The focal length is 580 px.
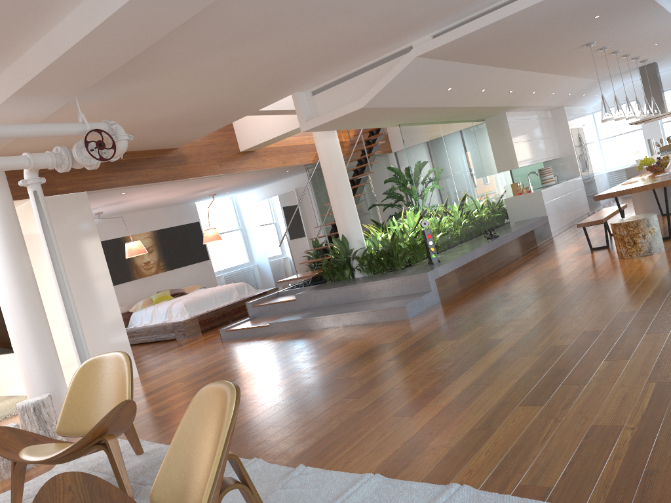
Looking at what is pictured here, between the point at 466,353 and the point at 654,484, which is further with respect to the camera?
the point at 466,353

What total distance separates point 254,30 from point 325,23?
597 mm

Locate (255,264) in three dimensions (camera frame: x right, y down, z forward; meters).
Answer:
(-1.89, 0.30, 13.77)

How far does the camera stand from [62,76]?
398 cm

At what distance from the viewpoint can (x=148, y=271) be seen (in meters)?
11.3

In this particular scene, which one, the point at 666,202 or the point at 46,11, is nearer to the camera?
the point at 46,11

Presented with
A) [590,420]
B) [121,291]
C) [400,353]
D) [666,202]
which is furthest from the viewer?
[121,291]

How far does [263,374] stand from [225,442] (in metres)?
3.55

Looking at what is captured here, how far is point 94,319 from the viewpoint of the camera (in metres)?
6.62

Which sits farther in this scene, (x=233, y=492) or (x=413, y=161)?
(x=413, y=161)

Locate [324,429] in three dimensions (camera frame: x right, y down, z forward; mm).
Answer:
(-65, 1074, 3496)

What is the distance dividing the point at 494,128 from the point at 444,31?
4.96m

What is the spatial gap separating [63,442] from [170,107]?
3421mm

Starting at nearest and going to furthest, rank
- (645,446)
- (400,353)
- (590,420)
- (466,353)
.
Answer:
(645,446) → (590,420) → (466,353) → (400,353)

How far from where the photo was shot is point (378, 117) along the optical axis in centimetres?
698

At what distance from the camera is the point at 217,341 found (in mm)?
8030

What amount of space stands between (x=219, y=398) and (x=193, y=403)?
186 millimetres

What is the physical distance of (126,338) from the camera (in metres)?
6.89

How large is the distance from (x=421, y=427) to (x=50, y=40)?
128 inches

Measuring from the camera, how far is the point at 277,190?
42.3 ft

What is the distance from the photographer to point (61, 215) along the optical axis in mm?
6538

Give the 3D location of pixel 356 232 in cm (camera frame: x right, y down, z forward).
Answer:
(28, -26, 795)

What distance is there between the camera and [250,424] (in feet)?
13.0
